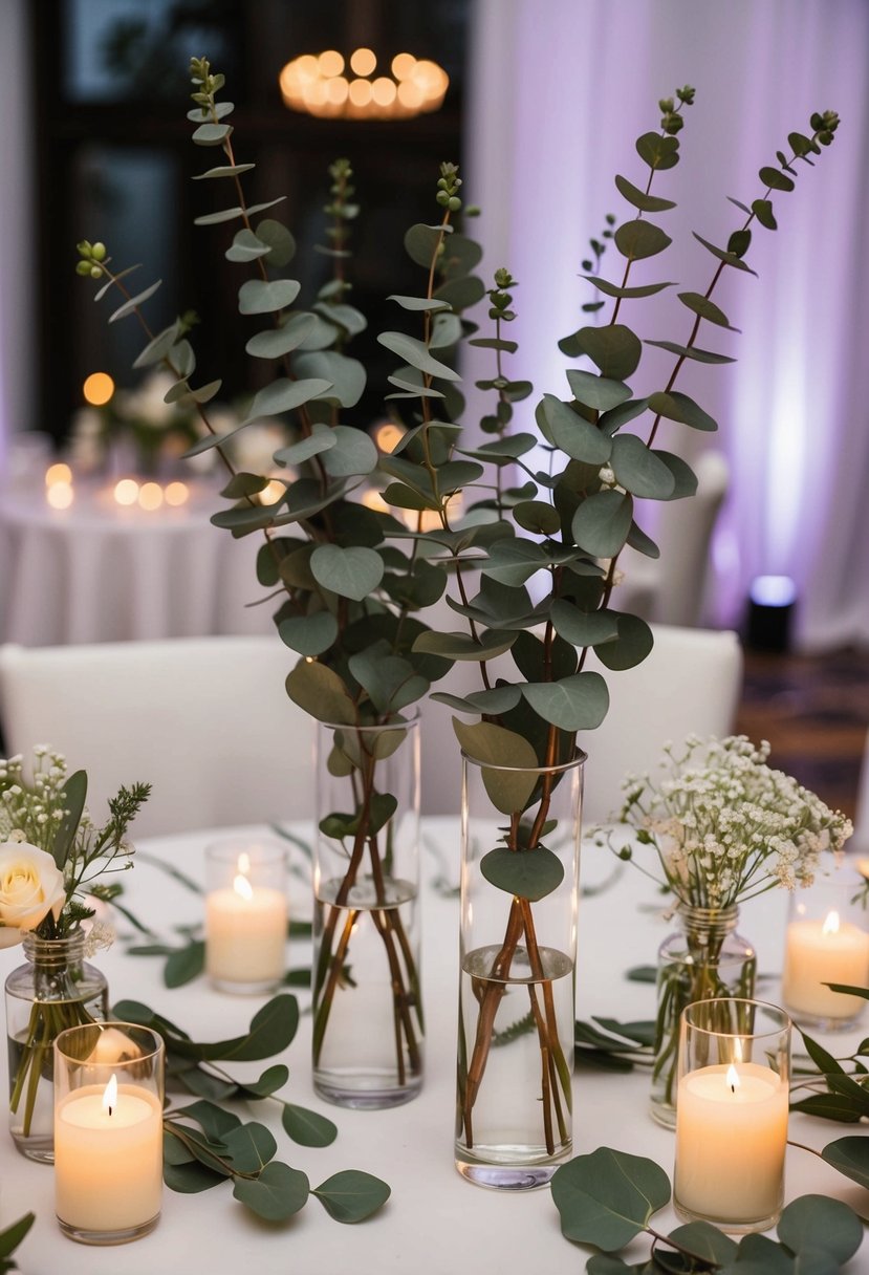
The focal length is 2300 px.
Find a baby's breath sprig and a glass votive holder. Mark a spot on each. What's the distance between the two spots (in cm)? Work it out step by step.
Baby's breath sprig: pixel (728, 824), depth ≈ 140.4 cm
Glass votive holder: pixel (732, 1114), depth ≈ 129.8 cm
Offset in the image plane ≈ 15.5 cm
Depth offset = 140.4 - 129.8 = 10.6 cm
Straight-line distance = √(offset in the image plane² + depth offset²) = √(15.5² + 10.6²) = 18.8 cm
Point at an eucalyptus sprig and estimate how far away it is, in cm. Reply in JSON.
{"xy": [237, 1140], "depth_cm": 136.8}
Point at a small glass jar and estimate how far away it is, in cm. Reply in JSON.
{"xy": [693, 980], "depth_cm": 144.8}
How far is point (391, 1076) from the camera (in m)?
1.467
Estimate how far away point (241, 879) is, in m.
1.664
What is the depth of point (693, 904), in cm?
143.6
